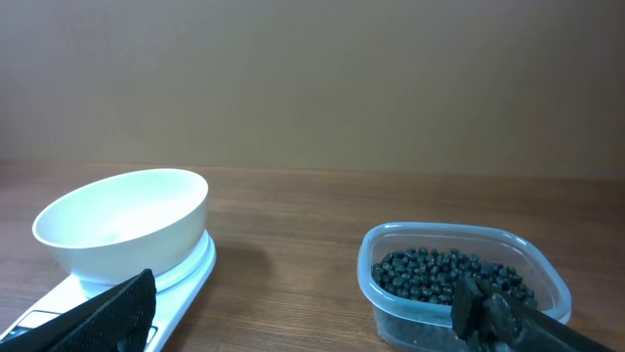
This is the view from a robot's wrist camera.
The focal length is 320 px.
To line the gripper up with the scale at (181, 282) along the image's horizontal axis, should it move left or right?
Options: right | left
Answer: left
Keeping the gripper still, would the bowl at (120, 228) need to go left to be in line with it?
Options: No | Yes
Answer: No
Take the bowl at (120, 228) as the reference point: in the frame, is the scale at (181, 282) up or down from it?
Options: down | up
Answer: down
